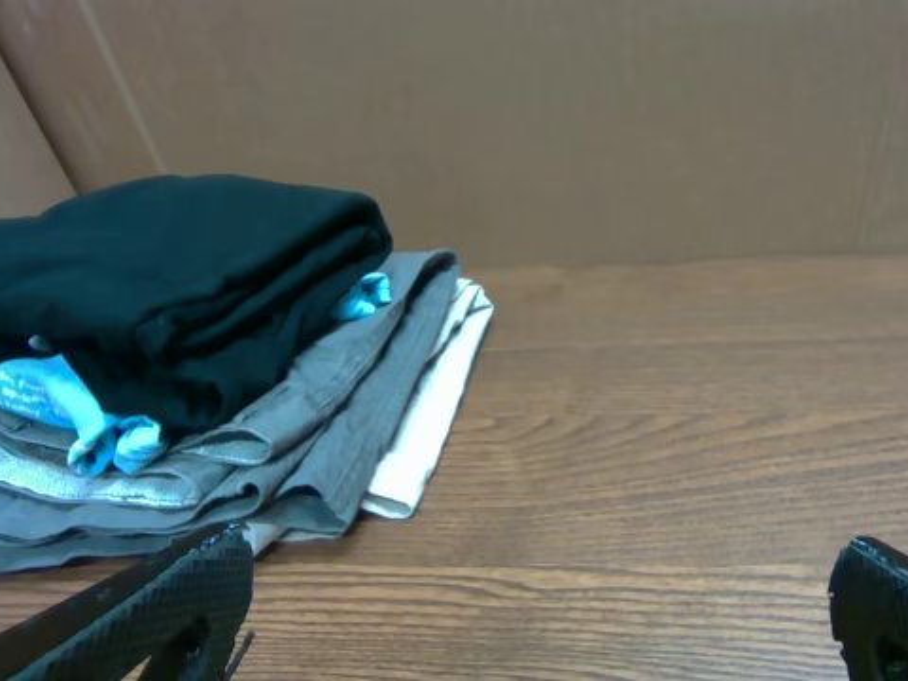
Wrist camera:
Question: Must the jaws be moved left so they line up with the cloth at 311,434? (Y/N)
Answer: Y

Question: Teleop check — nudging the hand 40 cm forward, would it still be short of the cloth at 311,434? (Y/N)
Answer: N

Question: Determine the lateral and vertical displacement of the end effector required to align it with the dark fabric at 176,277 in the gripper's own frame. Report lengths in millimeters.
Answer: left: 193 mm, down: 37 mm

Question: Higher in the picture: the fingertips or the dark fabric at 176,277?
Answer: the dark fabric at 176,277

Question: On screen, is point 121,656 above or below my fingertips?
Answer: below

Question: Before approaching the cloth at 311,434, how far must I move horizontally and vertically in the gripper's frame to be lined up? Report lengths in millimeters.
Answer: left: 123 mm, down: 112 mm

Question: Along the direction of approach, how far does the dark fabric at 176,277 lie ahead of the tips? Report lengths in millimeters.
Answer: around 229 mm

